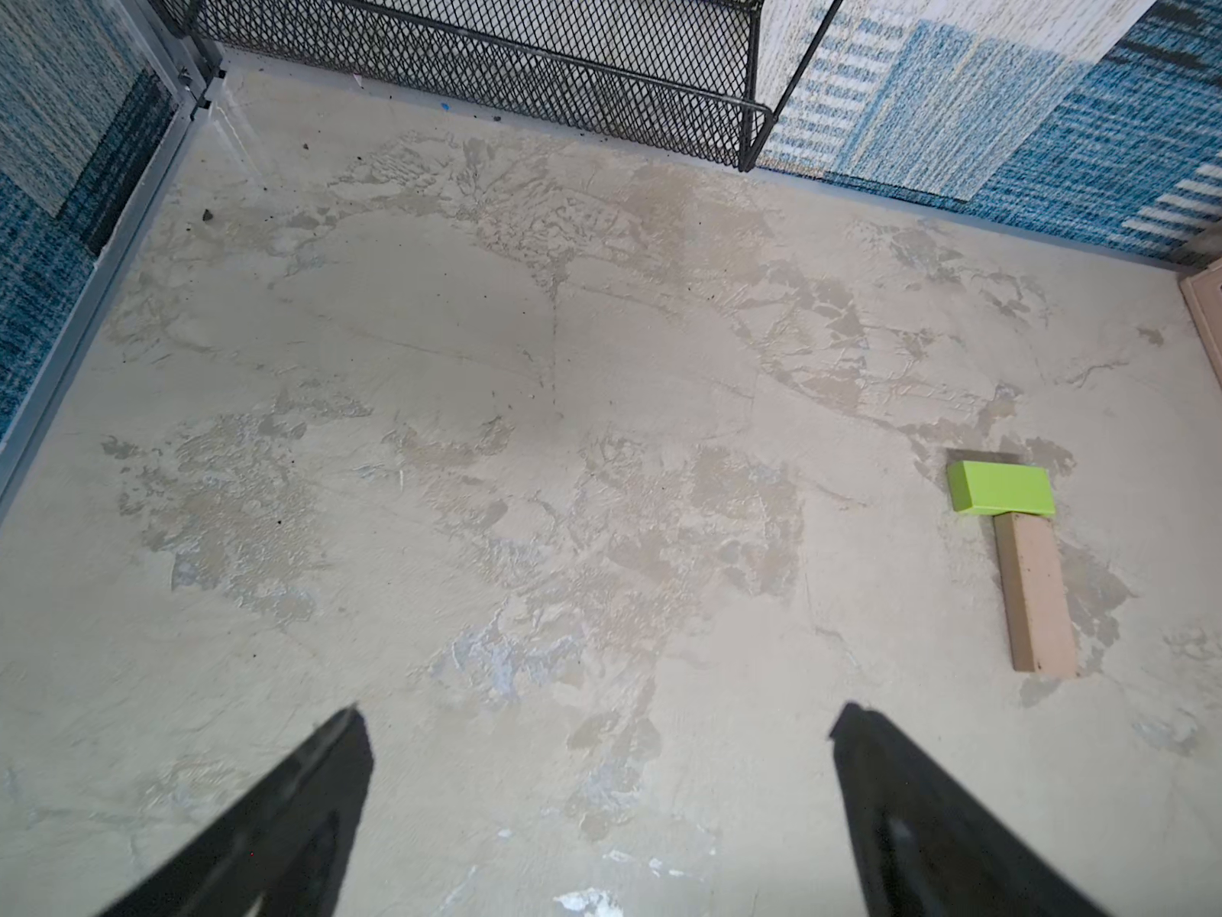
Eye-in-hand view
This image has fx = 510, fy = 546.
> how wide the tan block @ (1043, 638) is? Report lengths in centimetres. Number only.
3.6
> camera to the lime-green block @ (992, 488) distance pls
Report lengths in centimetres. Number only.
32.7
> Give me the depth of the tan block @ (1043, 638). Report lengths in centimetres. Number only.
30.4
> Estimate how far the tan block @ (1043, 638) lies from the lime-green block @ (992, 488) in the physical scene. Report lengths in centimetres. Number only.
8.6
